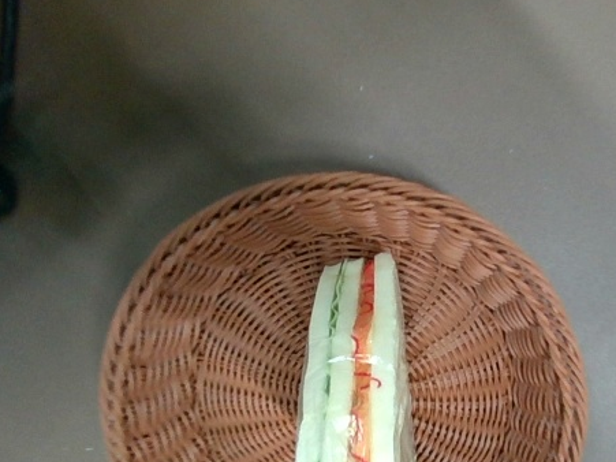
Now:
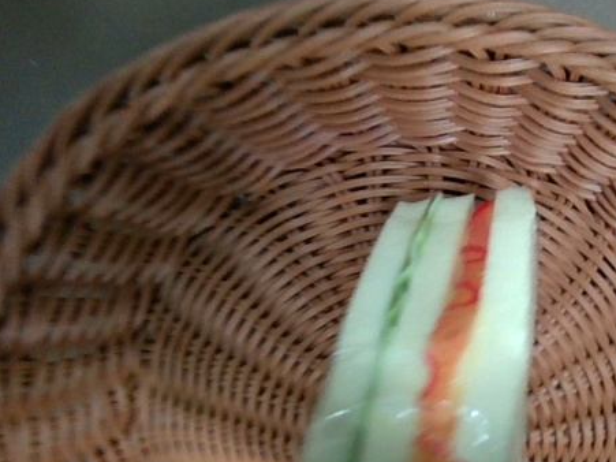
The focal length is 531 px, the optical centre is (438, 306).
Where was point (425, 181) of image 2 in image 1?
[338, 252]
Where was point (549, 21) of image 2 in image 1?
[374, 180]
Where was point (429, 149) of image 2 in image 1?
[339, 235]
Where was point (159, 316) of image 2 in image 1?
[205, 339]
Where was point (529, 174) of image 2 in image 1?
[395, 242]
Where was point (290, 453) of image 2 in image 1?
[283, 409]
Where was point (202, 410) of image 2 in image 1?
[233, 390]
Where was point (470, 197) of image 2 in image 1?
[362, 260]
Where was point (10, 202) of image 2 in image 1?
[137, 291]
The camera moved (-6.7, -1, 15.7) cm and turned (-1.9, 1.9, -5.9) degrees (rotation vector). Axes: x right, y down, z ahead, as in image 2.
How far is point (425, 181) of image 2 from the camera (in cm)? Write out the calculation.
Same point in image 1: (338, 252)
Lens distortion: small
With the camera's turn undone = (338, 252) rotated by (1.9, -1.9, 5.9) degrees = (326, 223)
Shift in x = 326 - 425 = -99 px
Pixels from centre = 326 - 438 = -112 px
Depth = (focal length * move right - pixels from centre * move ahead) / shift = (531 * (-6.7) - (-112) * 15.7) / (-99) = (-3557.7 - (-1758.4)) / (-99) = -1799.3 / (-99) = 18.2 cm
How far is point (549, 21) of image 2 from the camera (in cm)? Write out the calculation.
Same point in image 1: (374, 180)
Lens distortion: small
With the camera's turn undone = (374, 180) rotated by (1.9, -1.9, 5.9) degrees = (370, 154)
Shift in x = 370 - 549 = -179 px
Pixels from centre = 370 - 438 = -68 px
Depth = (focal length * move right - pixels from centre * move ahead) / shift = (531 * (-6.7) - (-68) * 15.7) / (-179) = (-3557.7 - (-1067.6)) / (-179) = -2490.1 / (-179) = 13.9 cm
